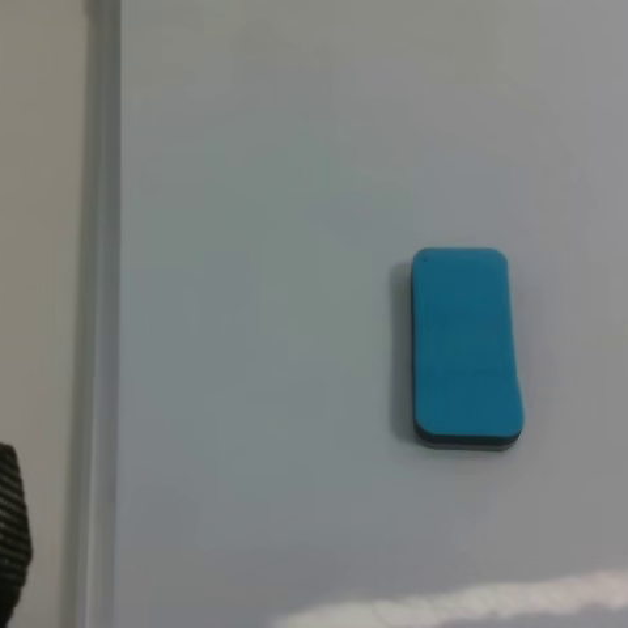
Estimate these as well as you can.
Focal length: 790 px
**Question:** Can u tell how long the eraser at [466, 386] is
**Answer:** 0.105 m

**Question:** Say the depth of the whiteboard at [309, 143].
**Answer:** 0.482 m

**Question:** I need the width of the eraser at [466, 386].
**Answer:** 0.049 m

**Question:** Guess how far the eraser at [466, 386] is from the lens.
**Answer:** 0.384 m

